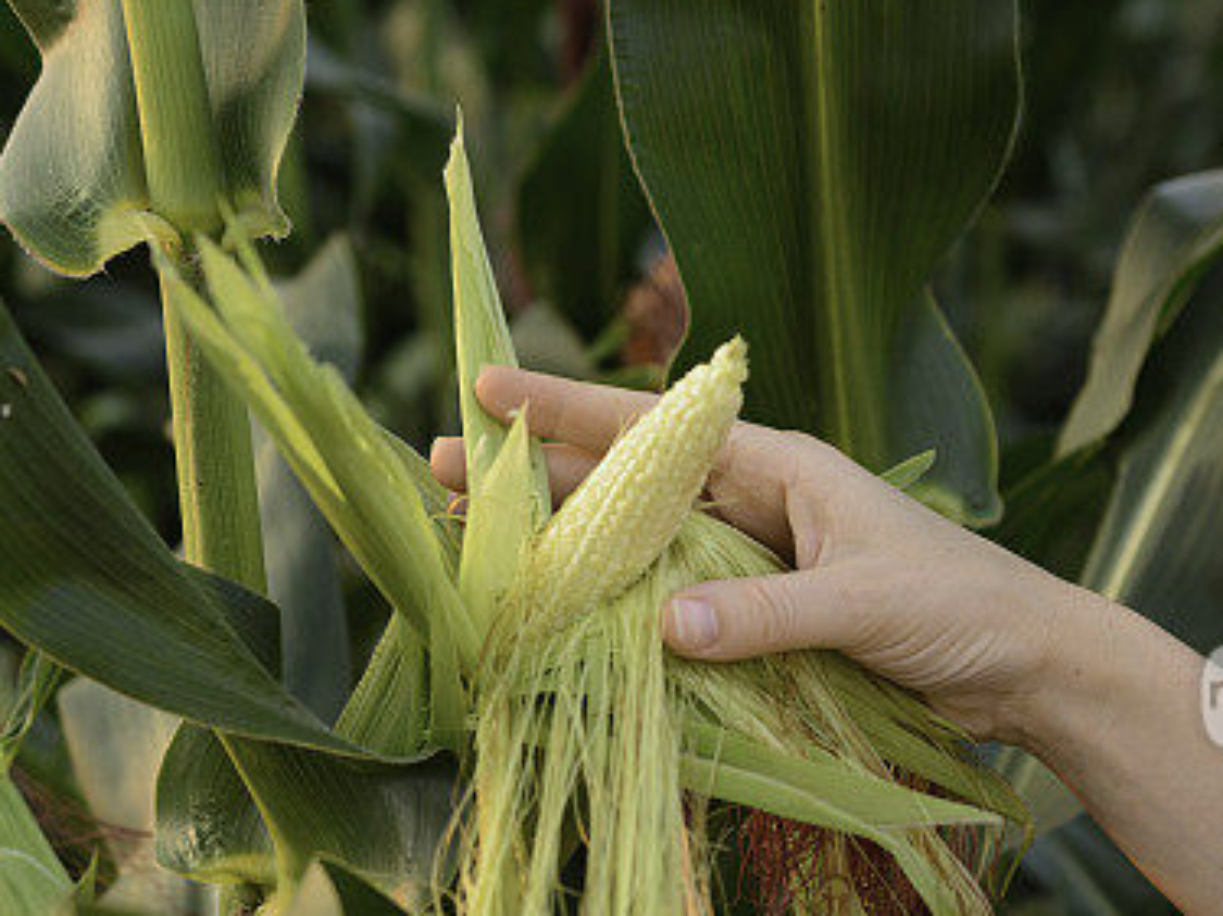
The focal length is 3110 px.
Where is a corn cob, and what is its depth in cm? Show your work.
Location: (634, 497)
Edge pixels: (529, 624), (745, 343)
Span in the image = √((745 - 529)² + (624 - 343)²) = 354 px
Physical span ≈ 10.5 cm
Distance = focal length × physical span / span in the image = 3110 × 10.5 / 354 = 92.2 cm
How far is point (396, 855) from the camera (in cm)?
96.7
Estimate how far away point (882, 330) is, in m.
1.174
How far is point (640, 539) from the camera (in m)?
0.929
